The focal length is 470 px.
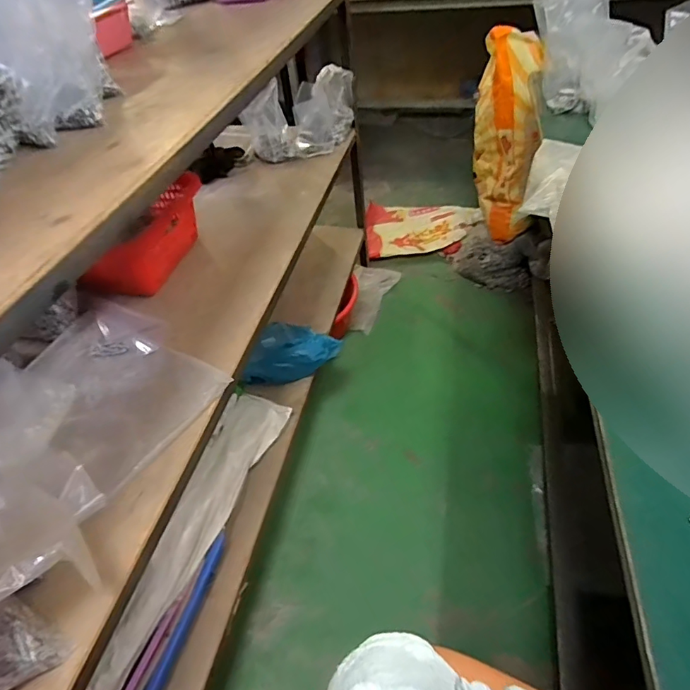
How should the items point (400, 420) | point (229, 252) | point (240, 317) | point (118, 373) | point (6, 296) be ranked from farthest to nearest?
1. point (400, 420)
2. point (229, 252)
3. point (240, 317)
4. point (118, 373)
5. point (6, 296)

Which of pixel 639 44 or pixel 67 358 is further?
pixel 639 44

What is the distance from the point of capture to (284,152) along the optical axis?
141.6cm

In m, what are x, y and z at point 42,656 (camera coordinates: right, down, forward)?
(-0.344, 0.354, 0.523)

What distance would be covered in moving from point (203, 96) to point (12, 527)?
0.654 metres

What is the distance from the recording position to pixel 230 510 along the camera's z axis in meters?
0.977

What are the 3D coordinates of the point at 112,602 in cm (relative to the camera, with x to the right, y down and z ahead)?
(-29.5, 32.6, 58.5)

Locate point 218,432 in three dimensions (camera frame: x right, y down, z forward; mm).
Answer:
(-304, 211, 1119)

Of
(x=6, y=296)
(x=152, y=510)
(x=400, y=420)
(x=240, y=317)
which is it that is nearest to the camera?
(x=6, y=296)

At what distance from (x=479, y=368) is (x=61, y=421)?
1.117 metres

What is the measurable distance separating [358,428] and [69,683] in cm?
99.4

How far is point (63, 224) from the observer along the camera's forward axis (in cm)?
49.1

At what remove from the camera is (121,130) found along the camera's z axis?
26.59 inches

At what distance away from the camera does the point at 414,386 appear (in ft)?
4.920

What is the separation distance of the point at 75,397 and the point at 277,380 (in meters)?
0.582

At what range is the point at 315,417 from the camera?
1.473m

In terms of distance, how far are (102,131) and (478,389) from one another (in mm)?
1122

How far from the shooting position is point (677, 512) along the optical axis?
0.472 metres

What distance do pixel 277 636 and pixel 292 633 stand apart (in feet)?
0.117

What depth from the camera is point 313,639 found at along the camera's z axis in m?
1.051

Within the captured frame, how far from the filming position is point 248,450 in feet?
3.621

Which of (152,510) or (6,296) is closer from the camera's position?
(6,296)

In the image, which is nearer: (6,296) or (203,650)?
(6,296)
